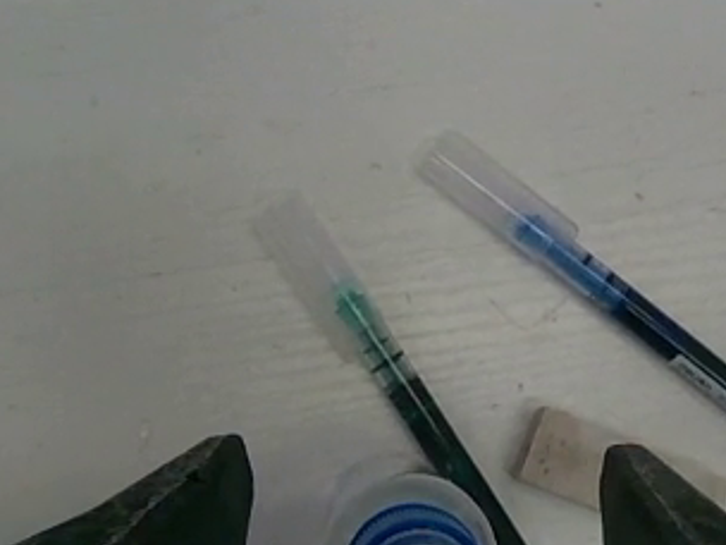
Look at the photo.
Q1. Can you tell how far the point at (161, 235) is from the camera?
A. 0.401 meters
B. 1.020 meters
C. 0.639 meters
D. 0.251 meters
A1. D. 0.251 meters

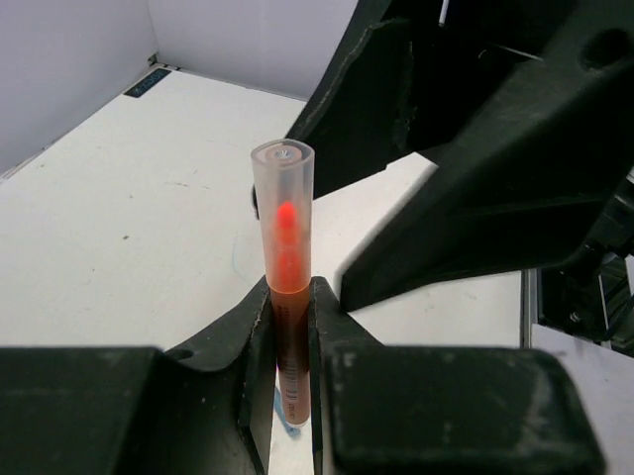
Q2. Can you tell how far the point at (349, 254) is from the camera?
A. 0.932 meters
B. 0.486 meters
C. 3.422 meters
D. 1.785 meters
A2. B. 0.486 meters

